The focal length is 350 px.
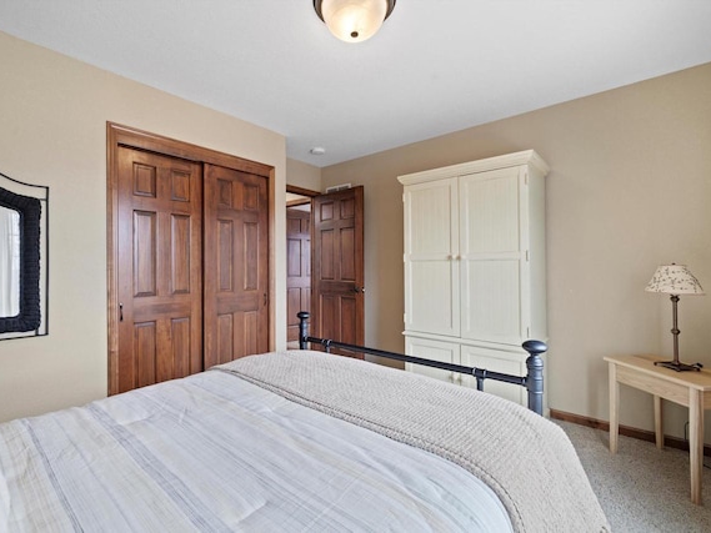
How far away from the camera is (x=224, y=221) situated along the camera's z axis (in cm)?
303

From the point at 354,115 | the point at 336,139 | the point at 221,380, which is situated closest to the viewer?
the point at 221,380

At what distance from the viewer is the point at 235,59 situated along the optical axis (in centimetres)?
220

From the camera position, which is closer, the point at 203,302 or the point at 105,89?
the point at 105,89

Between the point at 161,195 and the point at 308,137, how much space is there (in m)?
1.55

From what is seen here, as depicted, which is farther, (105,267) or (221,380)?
(105,267)

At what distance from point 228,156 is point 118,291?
140 centimetres

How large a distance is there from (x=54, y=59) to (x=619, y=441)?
4463 millimetres

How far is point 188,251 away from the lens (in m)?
2.78

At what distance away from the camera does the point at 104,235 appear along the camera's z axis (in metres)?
2.27

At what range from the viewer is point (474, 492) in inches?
32.9

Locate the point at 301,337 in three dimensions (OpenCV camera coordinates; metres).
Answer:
(-0.36, 0.47, 2.31)

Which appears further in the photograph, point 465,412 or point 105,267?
point 105,267

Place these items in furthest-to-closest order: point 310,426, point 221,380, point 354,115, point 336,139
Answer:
point 336,139 → point 354,115 → point 221,380 → point 310,426

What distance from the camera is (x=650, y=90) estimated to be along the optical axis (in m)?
2.54

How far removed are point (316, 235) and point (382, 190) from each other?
975 mm

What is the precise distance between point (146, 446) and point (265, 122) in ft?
9.33

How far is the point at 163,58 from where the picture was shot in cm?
217

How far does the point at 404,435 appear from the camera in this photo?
1081mm

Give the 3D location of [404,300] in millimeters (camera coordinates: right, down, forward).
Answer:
(484, 337, 3549)

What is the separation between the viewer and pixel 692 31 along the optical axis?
2052 millimetres

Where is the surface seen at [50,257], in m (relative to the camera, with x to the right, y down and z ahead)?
(-1.82, -0.05, 2.04)

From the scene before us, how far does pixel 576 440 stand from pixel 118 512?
2826mm
